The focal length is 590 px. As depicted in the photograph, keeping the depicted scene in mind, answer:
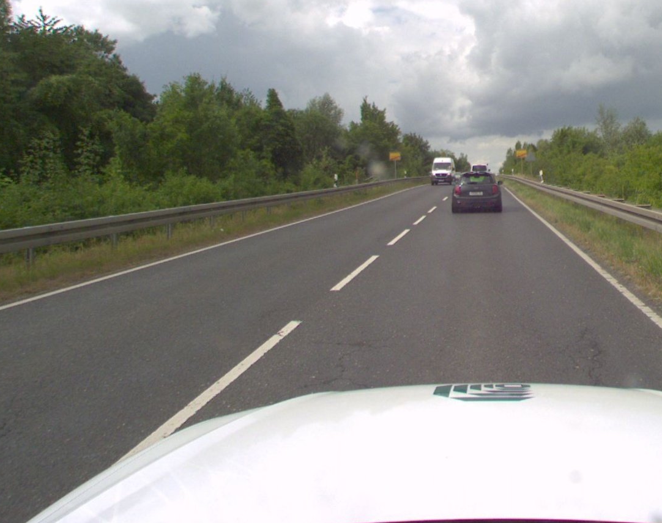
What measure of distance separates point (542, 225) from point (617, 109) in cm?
4140

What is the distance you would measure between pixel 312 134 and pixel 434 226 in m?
44.6

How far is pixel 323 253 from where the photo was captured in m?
11.3

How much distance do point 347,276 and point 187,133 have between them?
16837 millimetres

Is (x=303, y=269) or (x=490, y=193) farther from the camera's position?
(x=490, y=193)

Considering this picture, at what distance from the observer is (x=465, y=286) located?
7540 mm

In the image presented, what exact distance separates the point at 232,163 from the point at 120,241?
16.8m

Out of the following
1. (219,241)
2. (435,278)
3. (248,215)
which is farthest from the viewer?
(248,215)

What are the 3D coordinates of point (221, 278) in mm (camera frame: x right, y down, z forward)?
(-1438, 189, 9223)

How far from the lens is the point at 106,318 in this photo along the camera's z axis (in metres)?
7.14

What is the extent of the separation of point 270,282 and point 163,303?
1444 mm

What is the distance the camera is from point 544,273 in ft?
26.6

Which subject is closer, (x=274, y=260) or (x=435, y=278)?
(x=435, y=278)

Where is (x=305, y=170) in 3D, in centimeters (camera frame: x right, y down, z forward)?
(-125, -514, 3501)

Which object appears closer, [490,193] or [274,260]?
[274,260]

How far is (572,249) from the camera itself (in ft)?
32.8

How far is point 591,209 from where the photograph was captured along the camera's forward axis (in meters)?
14.6

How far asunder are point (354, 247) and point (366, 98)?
177 feet

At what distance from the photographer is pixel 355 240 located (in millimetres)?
13279

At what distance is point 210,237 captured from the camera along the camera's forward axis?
567 inches

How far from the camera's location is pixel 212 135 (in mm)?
24268

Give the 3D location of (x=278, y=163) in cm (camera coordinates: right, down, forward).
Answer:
(-255, -519, 3290)

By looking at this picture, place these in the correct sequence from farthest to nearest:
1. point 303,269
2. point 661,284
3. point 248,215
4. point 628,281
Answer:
point 248,215 > point 303,269 > point 628,281 > point 661,284
